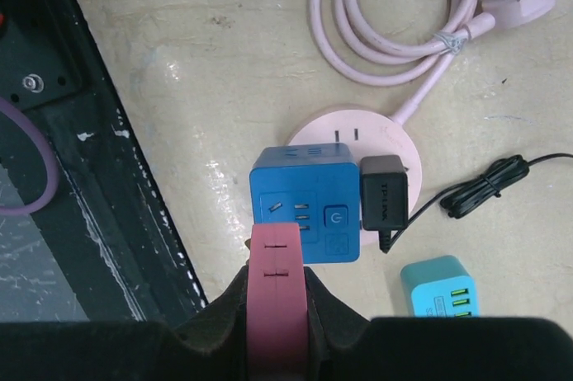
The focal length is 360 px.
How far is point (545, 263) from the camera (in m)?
0.29
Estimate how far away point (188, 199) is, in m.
0.29
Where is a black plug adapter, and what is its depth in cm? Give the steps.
Pixel: (384, 173)
Edges: (362, 205), (407, 203)
Apparent size = sqrt((407 - 362)^2 + (205 - 203)^2) = 45 px
Real size: about 2.5 cm
Depth = focal length * real size / apparent size = 360 * 2.5 / 45 = 20.0 cm
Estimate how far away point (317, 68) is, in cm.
25.4
